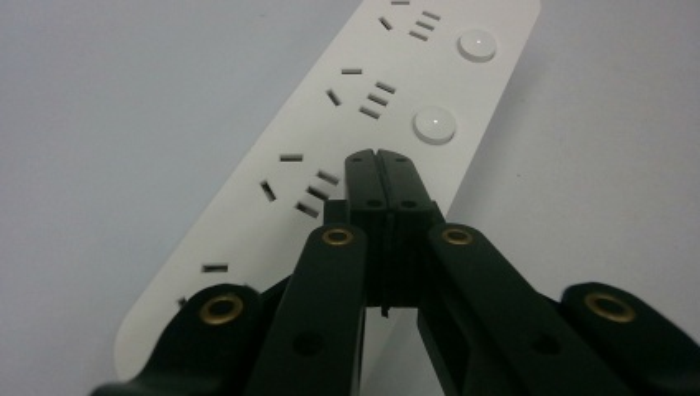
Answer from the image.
- depth of the point at (x=661, y=51): 7.2 in.
- depth of the round white switch button near (x=435, y=126): 5.0 in.
- depth of the point at (x=335, y=296): 2.4 in.
- depth of the point at (x=118, y=208): 5.8 in.
- depth of the point at (x=103, y=312): 5.1 in.
- depth of the point at (x=605, y=139): 6.4 in.
- nearer to lens (the point at (x=88, y=329) / the point at (x=583, y=84)): The point at (x=88, y=329).
